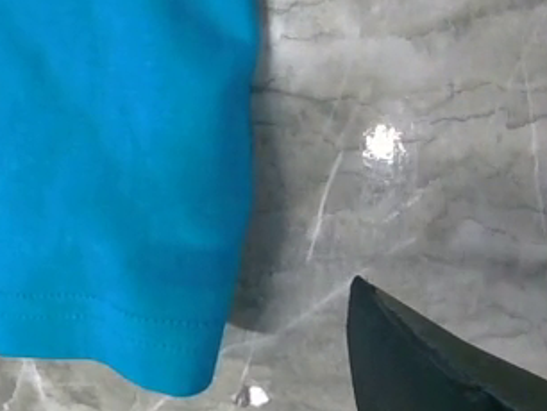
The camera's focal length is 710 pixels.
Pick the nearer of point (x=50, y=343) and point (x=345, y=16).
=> point (x=345, y=16)
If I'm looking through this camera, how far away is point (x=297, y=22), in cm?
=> 16.7
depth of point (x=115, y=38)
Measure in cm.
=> 18.0
